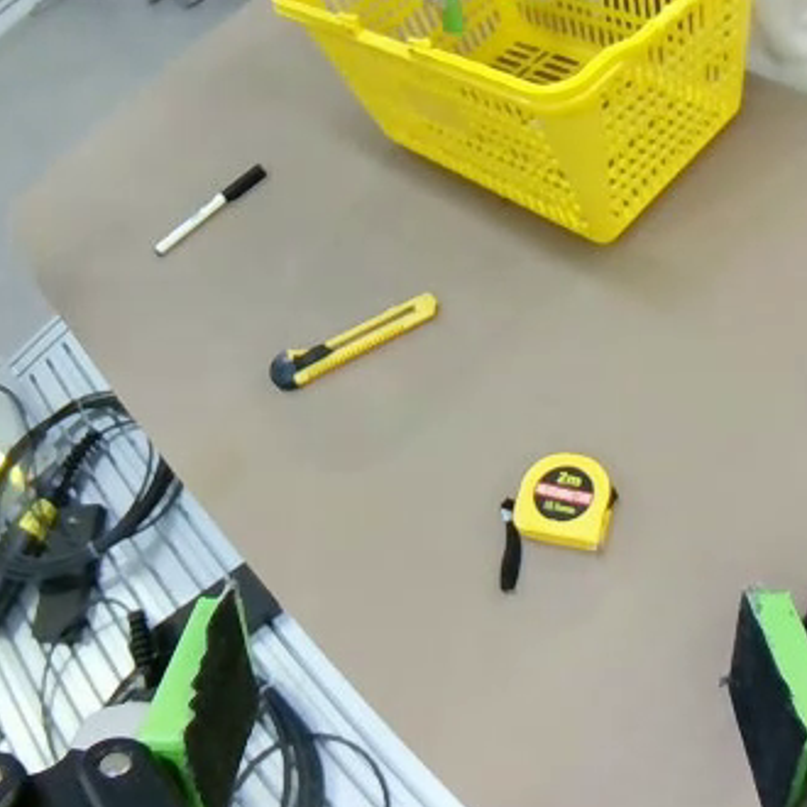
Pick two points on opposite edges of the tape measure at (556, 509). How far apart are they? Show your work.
Actual size ~ 7.4 cm
Opposite edges: (506, 534), (610, 484)
Size in the image = sqrt((610 - 506)**2 + (534 - 484)**2) = 115 px
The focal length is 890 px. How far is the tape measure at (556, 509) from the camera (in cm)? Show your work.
Distance from the camera = focal length * actual size / size in the image = 890 * 7.4 / 115 = 57.3 cm
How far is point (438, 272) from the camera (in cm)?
72.1
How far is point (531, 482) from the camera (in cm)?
56.0
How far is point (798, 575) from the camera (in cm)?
49.3
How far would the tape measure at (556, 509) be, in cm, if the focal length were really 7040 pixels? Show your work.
Distance from the camera = focal length * actual size / size in the image = 7040 * 7.4 / 115 = 453.0 cm
